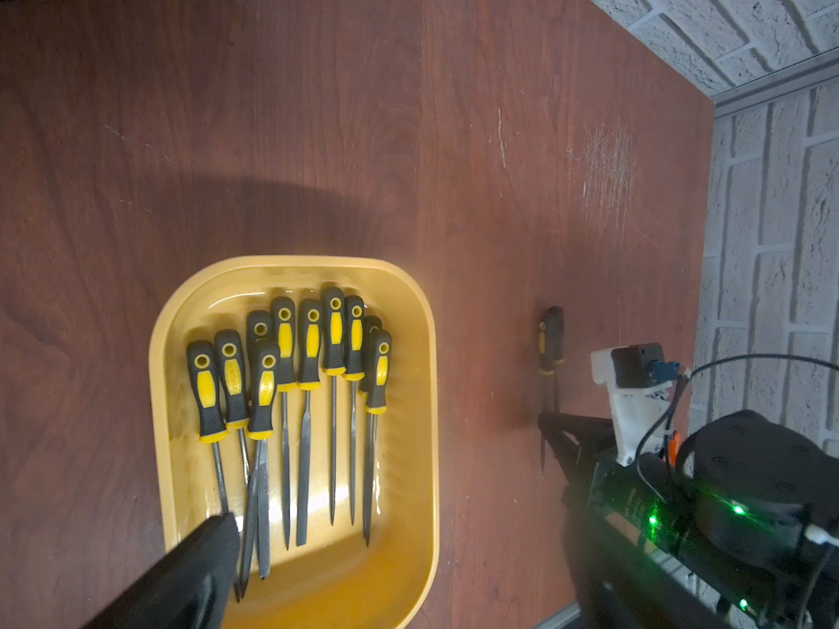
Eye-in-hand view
Query: Sideways distance, fingertips to the shallow yellow plastic tub at (333,584)?
Options: left: 5.5 centimetres | right: 5.5 centimetres
Result: left: 5.5 centimetres
Query: In the gripper frame, how far must I translate up or down so I'm aligned with the shallow yellow plastic tub at (333,584)?
Options: down: 20.5 centimetres | up: 20.5 centimetres
Result: down: 20.5 centimetres
Query: How far does the arm still need to advance before the fingertips are even with the shallow yellow plastic tub at (333,584)?
Options: 18.8 centimetres | 37.0 centimetres | 9.5 centimetres | 4.8 centimetres
Result: 9.5 centimetres
